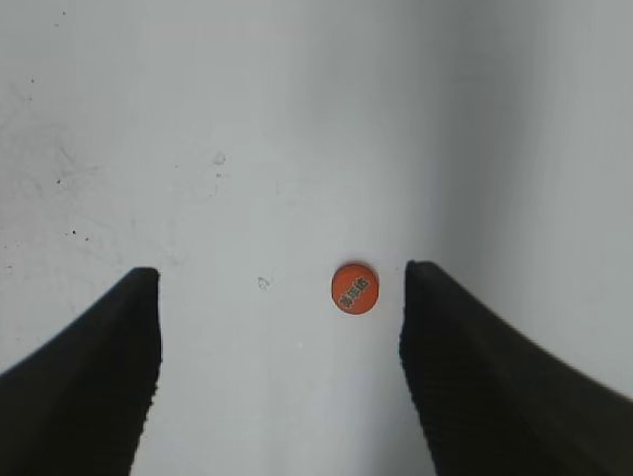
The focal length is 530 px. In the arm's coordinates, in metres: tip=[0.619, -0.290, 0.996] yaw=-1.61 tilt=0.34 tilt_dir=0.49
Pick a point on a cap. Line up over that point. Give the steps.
Cap: pixel (354, 285)
Where the gripper would land: (335, 188)
Gap right in the picture: about 0.012 m
Gap up in the picture: about -0.059 m
Picture right, in the arm's axes = (cos(yaw), sin(yaw)) = (cos(-1.61), sin(-1.61)) = (-0.039, -0.999)
Picture up, in the arm's axes = (-sin(yaw), cos(yaw)) = (0.999, -0.039)
Move = gap right * picture right + gap up * picture up = 0.012 * (-0.039, -0.999) + (-0.059) * (0.999, -0.039) = (-0.059, -0.010) m
Target = tip + move = (0.619, -0.290) + (-0.059, -0.010) = (0.560, -0.300) m
Distance to move = sqrt((-0.059)^2 + (-0.010)^2) = 0.060 m
Lined up already (within 0.02 m)? 0.060 >= 0.02, so no
